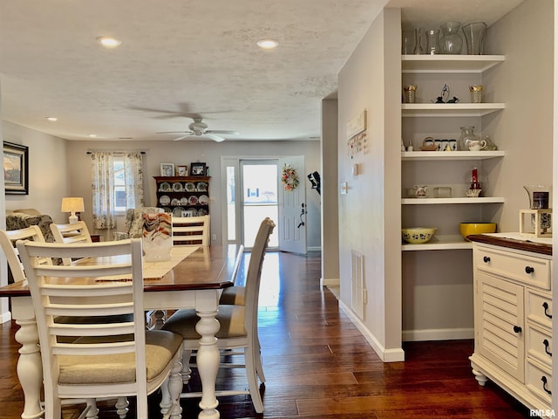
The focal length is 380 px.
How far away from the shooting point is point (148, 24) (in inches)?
105

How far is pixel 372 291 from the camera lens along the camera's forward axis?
2902 mm

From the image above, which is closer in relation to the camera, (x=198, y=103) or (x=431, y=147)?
(x=431, y=147)

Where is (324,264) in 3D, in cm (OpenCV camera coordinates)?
(59, 71, 488)

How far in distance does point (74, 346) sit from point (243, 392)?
0.93m

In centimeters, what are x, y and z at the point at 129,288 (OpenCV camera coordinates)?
(-56, 29, 142)

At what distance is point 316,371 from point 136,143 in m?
6.62

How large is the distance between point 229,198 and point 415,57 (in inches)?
231

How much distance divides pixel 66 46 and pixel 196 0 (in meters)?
1.34

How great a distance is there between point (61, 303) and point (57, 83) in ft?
10.1

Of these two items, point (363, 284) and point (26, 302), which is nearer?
point (26, 302)

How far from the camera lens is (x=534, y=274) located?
1785 millimetres

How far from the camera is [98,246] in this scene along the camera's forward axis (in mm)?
1364

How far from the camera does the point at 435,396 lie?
2.13m

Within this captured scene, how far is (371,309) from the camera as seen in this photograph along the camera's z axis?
2926 mm

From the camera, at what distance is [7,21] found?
259 cm

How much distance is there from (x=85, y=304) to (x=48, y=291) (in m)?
0.29

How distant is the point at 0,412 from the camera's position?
6.71 feet

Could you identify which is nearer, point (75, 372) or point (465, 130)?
point (75, 372)

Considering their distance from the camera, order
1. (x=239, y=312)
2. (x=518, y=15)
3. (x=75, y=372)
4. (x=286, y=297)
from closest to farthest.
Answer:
(x=75, y=372), (x=239, y=312), (x=518, y=15), (x=286, y=297)

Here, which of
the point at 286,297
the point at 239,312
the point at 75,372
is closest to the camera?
the point at 75,372

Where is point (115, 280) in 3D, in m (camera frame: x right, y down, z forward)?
(-0.71, 0.31, 1.66)

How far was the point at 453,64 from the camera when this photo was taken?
2785 mm
